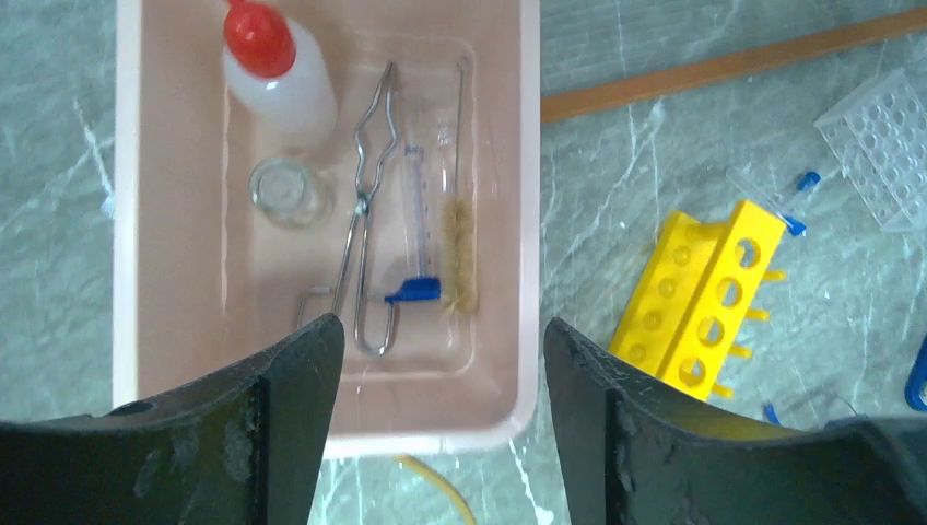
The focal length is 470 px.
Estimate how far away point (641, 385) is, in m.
0.090
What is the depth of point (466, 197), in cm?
36.8
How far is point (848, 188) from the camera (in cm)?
45.9
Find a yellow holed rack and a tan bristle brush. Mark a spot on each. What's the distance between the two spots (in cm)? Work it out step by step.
Yellow holed rack: pixel (706, 272), depth ~ 34.1 cm
Tan bristle brush: pixel (458, 290), depth ~ 36.5 cm
Offset in the image plane ~ 18.1 cm
Depth offset = 36.5 - 34.1 = 2.4 cm
Total distance = sqrt(offset in the image plane**2 + depth offset**2) = sqrt(18.1**2 + 2.4**2) = 18.3 cm
